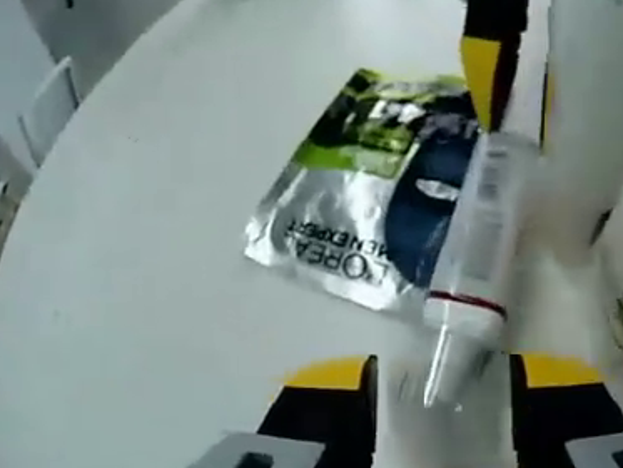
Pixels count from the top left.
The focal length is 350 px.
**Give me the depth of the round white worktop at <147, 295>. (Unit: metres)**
0.231 metres.

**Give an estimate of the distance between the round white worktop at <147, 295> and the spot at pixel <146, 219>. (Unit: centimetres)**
7.4 centimetres.

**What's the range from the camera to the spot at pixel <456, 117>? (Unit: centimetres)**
18.4 centimetres.

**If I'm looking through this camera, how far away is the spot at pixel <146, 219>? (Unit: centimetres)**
27.9 centimetres.

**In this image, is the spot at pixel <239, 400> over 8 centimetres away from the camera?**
Yes.

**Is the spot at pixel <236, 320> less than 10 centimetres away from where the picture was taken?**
No.

